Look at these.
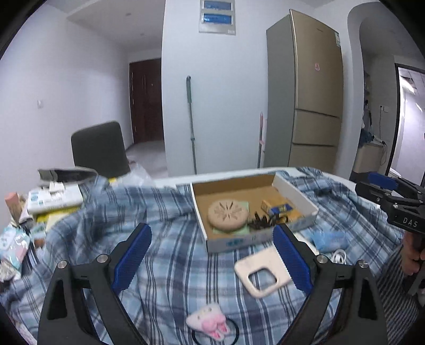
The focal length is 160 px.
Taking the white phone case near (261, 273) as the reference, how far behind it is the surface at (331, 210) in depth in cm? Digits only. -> 12.7
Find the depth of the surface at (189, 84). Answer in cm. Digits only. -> 118.7
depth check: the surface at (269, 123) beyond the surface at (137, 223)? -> Yes
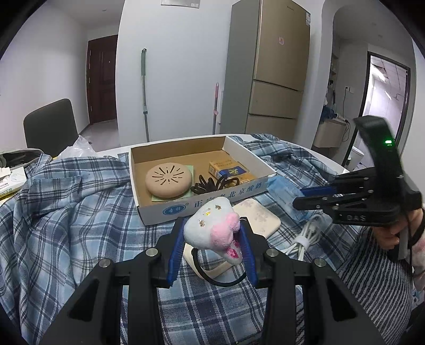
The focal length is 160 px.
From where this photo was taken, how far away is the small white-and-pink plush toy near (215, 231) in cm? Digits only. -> 9.9
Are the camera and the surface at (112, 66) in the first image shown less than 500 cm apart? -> Yes
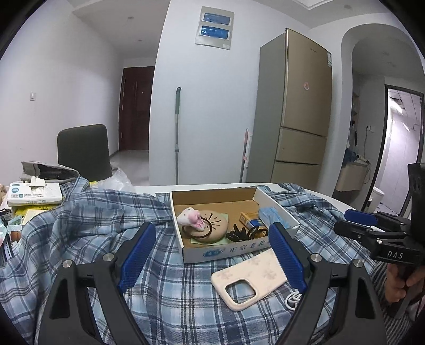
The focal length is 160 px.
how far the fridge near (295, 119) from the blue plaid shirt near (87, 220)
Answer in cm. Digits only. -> 123.6
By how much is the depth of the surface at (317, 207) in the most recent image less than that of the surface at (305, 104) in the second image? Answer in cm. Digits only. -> 91.5
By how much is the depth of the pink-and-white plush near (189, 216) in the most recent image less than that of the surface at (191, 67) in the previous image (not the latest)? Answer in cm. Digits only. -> 84.9
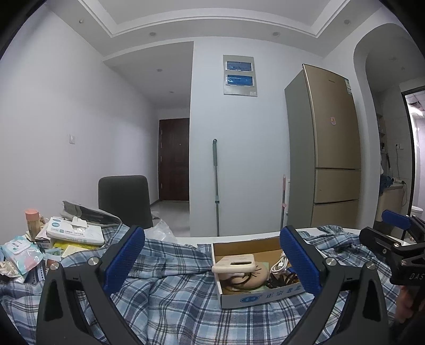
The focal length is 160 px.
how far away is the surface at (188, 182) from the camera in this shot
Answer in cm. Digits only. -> 406.9
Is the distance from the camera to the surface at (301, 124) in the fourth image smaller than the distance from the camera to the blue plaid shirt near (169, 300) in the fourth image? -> No
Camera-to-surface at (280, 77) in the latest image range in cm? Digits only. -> 136.4
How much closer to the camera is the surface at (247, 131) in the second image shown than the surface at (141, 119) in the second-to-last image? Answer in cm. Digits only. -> 234.9
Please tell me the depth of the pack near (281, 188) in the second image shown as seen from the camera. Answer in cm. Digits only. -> 22.9
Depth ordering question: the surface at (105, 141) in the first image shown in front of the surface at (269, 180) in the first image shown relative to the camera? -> No
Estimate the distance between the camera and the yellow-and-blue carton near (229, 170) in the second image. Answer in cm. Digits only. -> 31.2
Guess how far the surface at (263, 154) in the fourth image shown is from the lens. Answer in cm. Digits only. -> 143.6
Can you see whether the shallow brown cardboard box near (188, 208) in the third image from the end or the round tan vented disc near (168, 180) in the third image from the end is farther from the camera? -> round tan vented disc
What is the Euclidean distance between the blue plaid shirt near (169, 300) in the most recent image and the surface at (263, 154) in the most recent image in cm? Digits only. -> 140.8
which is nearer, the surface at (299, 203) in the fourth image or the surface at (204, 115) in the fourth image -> surface at (299, 203) in the fourth image
